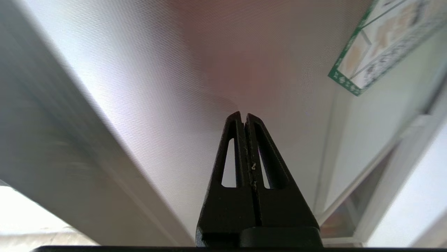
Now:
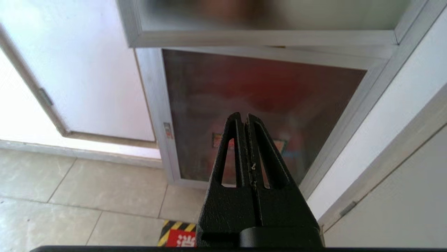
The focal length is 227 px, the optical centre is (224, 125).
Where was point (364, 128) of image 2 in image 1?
[413, 188]
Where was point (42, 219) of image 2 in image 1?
out of view
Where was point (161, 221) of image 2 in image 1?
out of view
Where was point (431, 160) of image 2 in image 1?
out of view
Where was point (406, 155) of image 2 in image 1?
out of view
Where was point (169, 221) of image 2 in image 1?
out of view
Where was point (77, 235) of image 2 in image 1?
out of view
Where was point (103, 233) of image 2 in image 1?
out of view
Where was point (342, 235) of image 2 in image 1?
out of view
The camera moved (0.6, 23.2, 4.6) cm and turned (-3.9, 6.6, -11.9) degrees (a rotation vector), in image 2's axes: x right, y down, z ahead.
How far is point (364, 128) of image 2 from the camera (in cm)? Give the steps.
Match in image 1: (413, 188)
Lens distortion: small
Corrected for the turn = (413, 188) rotated by (3.9, -6.6, 11.9) degrees = (356, 199)
Shift in y = 199 - 128 = 71 px
Pixels from centre = 199 - 125 = 74 px
Depth = (focal length * move down - pixels from centre * move ahead) / shift = (227 * 23.2 - 74 * 4.6) / 71 = (5266.4 - 340.4) / 71 = 4926 / 71 = 69.4 cm
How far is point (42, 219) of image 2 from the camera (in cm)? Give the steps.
Match in image 1: out of view, so can't triangulate
Estimated depth: about 109.9 cm
